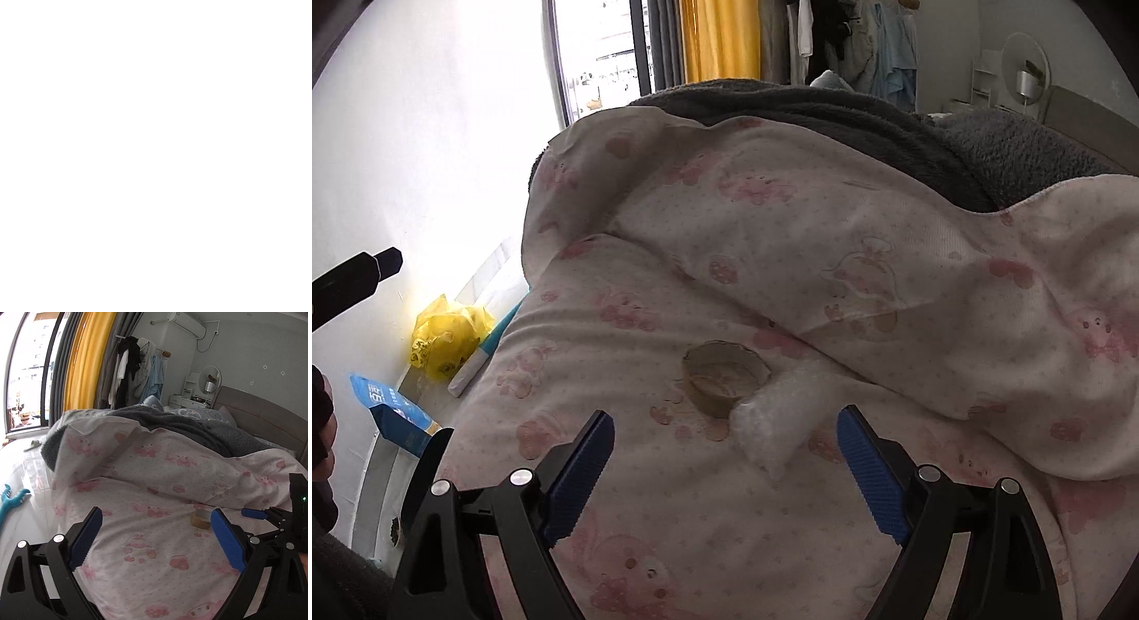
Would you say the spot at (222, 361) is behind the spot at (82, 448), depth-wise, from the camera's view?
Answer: Yes.
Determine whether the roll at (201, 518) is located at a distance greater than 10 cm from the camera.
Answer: Yes.
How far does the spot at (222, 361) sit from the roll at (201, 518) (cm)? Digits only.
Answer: 259.4
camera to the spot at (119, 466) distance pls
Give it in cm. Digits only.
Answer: 33.7
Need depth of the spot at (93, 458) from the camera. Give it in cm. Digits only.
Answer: 29.0
